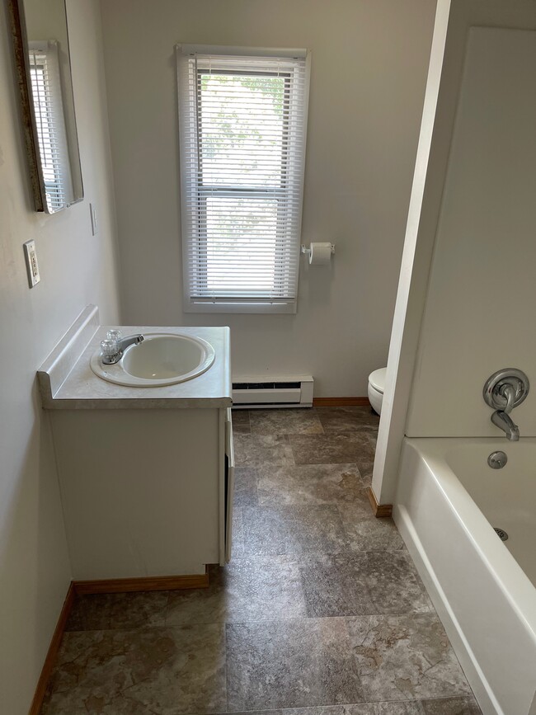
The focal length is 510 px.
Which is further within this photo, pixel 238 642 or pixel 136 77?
pixel 136 77

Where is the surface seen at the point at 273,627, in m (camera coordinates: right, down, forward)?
(0.02, 0.97, 1.81)

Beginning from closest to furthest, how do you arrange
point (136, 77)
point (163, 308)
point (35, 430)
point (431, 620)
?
point (35, 430) < point (431, 620) < point (136, 77) < point (163, 308)

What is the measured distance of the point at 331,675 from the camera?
5.42ft

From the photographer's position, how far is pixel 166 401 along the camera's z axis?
166 cm

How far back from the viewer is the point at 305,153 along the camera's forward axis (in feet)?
9.39

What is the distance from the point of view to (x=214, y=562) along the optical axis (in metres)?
1.95

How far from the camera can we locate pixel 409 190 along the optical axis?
3.01m

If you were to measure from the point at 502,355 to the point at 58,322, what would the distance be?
1715 millimetres

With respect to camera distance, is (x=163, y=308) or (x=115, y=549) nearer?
(x=115, y=549)

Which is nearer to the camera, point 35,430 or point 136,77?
point 35,430

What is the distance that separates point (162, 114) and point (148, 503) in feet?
6.78

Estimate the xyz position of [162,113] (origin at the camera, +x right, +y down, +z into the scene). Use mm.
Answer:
(-570, -1324, 2742)

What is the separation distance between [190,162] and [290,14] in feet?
2.96

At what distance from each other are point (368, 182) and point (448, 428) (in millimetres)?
1554

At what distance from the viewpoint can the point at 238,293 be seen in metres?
3.13

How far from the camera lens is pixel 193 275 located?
10.1ft

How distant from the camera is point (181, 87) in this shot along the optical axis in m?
2.68

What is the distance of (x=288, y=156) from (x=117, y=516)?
2.12 meters

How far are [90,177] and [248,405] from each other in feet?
5.51

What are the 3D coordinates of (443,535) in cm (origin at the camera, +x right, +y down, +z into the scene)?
(65, 66, 188)

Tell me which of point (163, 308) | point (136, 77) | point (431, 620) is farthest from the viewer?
point (163, 308)

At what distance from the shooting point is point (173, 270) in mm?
3059
